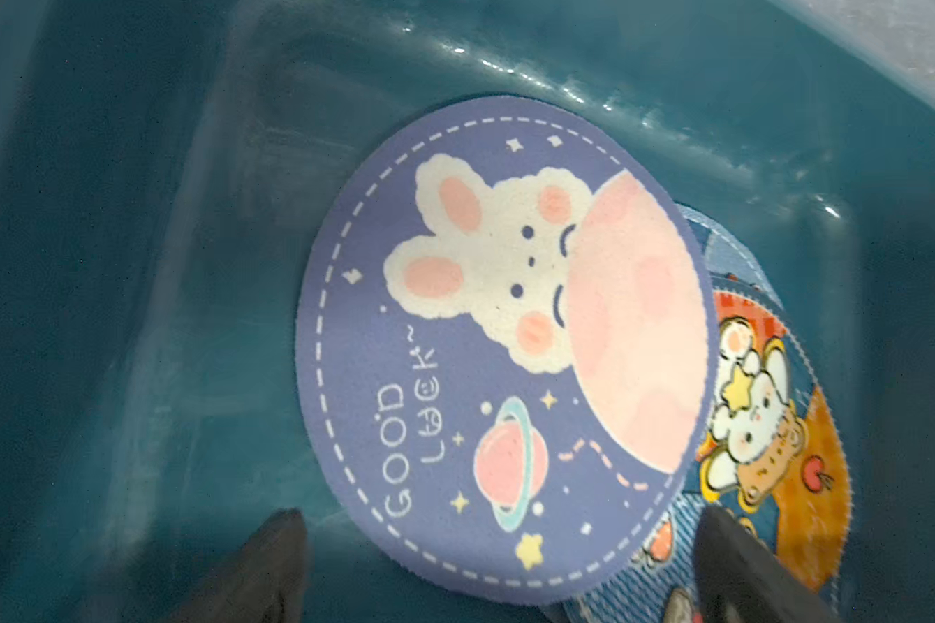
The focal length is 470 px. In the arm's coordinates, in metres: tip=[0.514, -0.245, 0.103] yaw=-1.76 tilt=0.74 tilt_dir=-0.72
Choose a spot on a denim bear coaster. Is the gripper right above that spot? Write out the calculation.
Denim bear coaster: pixel (761, 437)
Spot straight below the gripper: (400, 462)
Error right in the picture ≈ 0.173 m
Error up in the picture ≈ -0.005 m, ignoring height (the point only appears above the landing spot because of the viewpoint)
Picture right, in the arm's axes = (cos(yaw), sin(yaw)) = (cos(-1.76), sin(-1.76)) = (-0.188, -0.982)
Picture up, in the arm's axes = (-sin(yaw), cos(yaw)) = (0.982, -0.188)
Move = error right × picture right + error up × picture up = 0.173 × (-0.188, -0.982) + (-0.005) × (0.982, -0.188) = (-0.037, -0.169) m
Target = tip + move = (0.514, -0.245) + (-0.037, -0.169) = (0.477, -0.414) m
Length of the move = √((-0.037)² + (-0.169)²) = 0.173 m
Lined up (within 0.02 m)? 0.173 ≥ 0.02, so no
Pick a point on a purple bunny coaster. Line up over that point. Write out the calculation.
Purple bunny coaster: pixel (501, 350)
Spot straight below the gripper: (400, 462)
Error right in the picture ≈ 0.035 m
Error up in the picture ≈ 0.034 m
Picture right, in the arm's axes = (cos(yaw), sin(yaw)) = (cos(-1.76), sin(-1.76)) = (-0.188, -0.982)
Picture up, in the arm's axes = (-sin(yaw), cos(yaw)) = (0.982, -0.188)
Move = error right × picture right + error up × picture up = 0.035 × (-0.188, -0.982) + 0.034 × (0.982, -0.188) = (0.027, -0.041) m
Target = tip + move = (0.514, -0.245) + (0.027, -0.041) = (0.541, -0.286) m
Length of the move = √(0.027² + (-0.041)²) = 0.049 m
Already lined up (within 0.02 m)? 0.049 ≥ 0.02, so no
